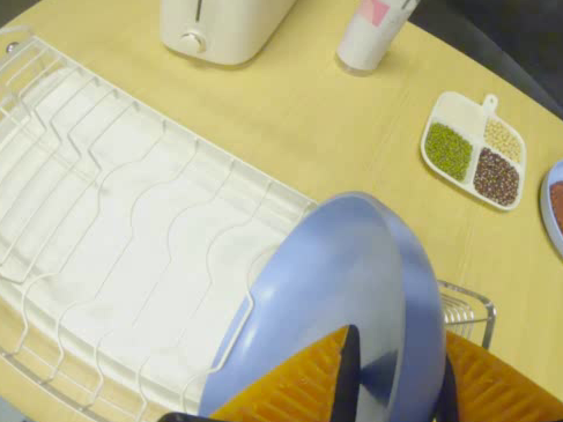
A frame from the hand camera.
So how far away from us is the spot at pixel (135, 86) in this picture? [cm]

~42.4 centimetres

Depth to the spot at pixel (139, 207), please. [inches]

~14.2 inches

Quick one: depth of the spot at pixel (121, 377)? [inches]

~11.8 inches

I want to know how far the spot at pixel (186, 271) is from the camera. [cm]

~34.6 centimetres

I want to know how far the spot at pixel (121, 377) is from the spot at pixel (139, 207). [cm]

~18.7 centimetres

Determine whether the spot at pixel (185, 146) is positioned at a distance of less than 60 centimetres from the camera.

Yes

